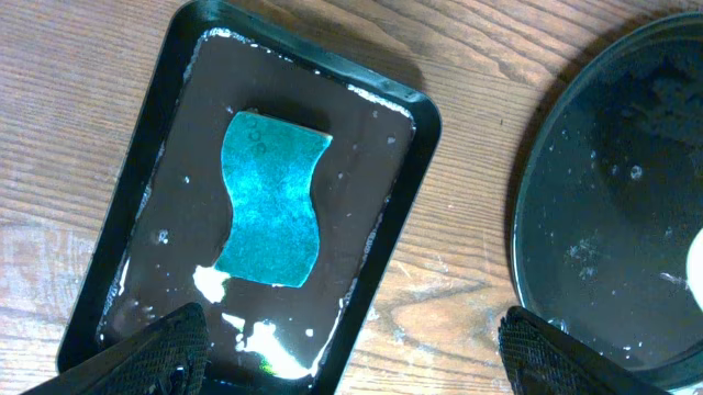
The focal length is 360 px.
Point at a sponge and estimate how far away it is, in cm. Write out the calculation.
Pixel: (275, 148)
Edge pixels: (261, 283), (279, 120)
Apparent size = √((279 − 261)² + (283 − 120)²) = 164 px
Physical size ≈ 11.6 cm
Distance = focal length × physical size ÷ apparent size = 360 × 11.6 ÷ 164 = 25.5 cm
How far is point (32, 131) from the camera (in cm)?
24.3
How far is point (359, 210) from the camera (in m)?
0.292
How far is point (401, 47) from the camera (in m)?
0.282
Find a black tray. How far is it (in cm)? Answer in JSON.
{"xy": [201, 17], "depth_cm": 24.0}
